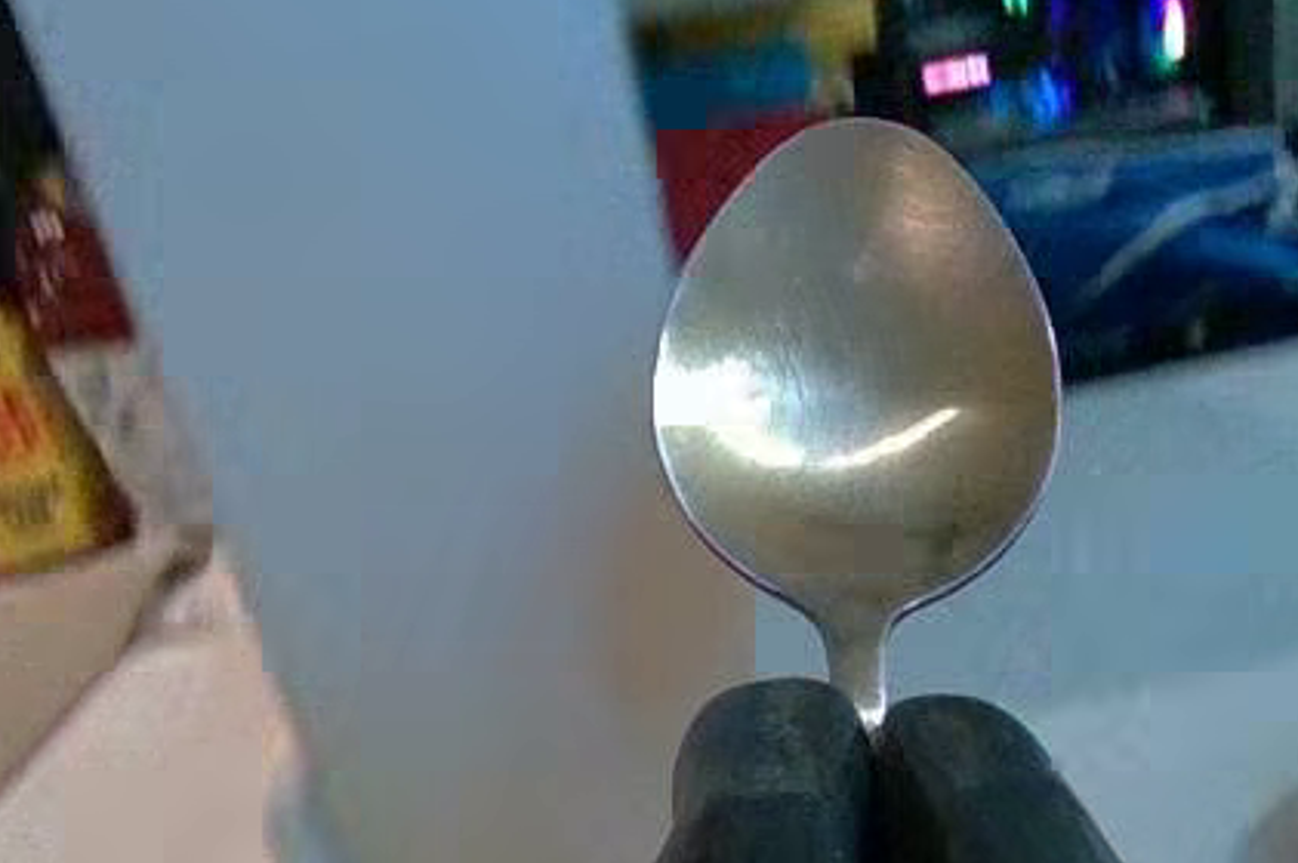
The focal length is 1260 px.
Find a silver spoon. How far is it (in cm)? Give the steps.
Location: (855, 386)
Edges: (712, 221), (1008, 544)
Apparent size = sqrt((1008 - 712)^2 + (544 - 221)^2) = 438 px
Actual size ≈ 4.7 cm
Distance = focal length * actual size / apparent size = 1260 * 4.7 / 438 = 13.5 cm
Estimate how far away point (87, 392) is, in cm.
57.2
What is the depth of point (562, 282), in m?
0.206
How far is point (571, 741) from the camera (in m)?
0.251
